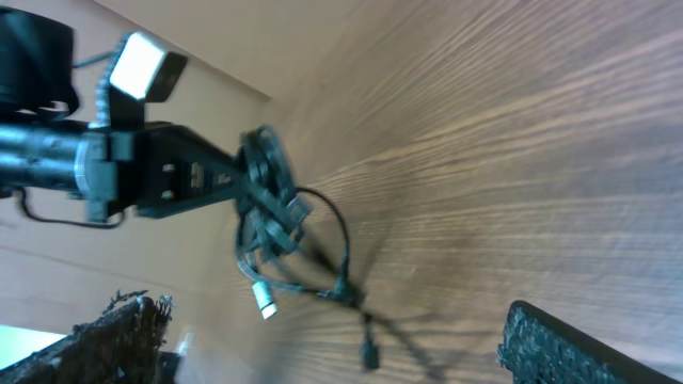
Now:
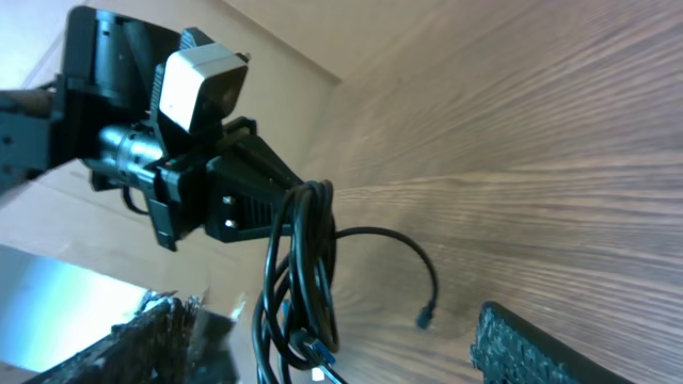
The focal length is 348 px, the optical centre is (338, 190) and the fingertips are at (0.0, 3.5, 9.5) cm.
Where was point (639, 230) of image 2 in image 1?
[512, 164]
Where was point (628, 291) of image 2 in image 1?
[508, 215]
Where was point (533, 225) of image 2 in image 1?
[436, 183]
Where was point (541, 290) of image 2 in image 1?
[447, 236]
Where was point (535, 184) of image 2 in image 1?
[434, 147]
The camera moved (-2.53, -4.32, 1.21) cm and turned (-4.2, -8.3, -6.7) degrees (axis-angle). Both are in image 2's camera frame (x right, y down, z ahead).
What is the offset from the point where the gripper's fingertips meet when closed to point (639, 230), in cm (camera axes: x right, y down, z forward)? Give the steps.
Same point in image 1: (512, 164)
Lens distortion: small
Corrected for the turn = (512, 164) rotated by (4.2, 8.3, 6.7) degrees = (585, 160)
Parallax in y = 160 − 230 = -70 px
Pixels from centre = 160 − 190 = -30 px
Depth = (focal length × move down − pixels from centre × move ahead) ÷ parallax = (348 × (-4.32) − (-30) × 1.21) ÷ (-70) = (-1503.36 − (-36.3)) ÷ (-70) = -1467.06 ÷ (-70) = 21.0 cm
Right of the camera ≈ 18.5 cm
Down from the camera ≈ 2.5 cm
From the fingertips = (right, down, depth) − fingertips = (18.5, 2.5, 21.0) − (0.0, 3.5, 9.5) = (18.5, -1.0, 11.5) cm
Is that point where the fingertips would close? no
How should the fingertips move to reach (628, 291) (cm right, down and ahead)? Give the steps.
Same point in image 1: (508, 215)
Lens distortion: small
Corrected for the turn = (508, 215) rotated by (4.2, 8.3, 6.7) degrees = (571, 215)
Parallax in y = 215 − 291 = -76 px
Pixels from centre = 215 − 190 = 25 px
Depth = (focal length × move down − pixels from centre × move ahead) ÷ parallax = (348 × (-4.32) − 25 × 1.21) ÷ (-76) = (-1503.36 − 30.25) ÷ (-76) = -1533.61 ÷ (-76) = 20.2 cm
Right of the camera ≈ 17.1 cm
Down from the camera ≈ 6.0 cm
From the fingertips = (right, down, depth) − fingertips = (17.1, 6.0, 20.2) − (0.0, 3.5, 9.5) = (17.1, 2.5, 10.7) cm
Is that point where the fingertips would close? no
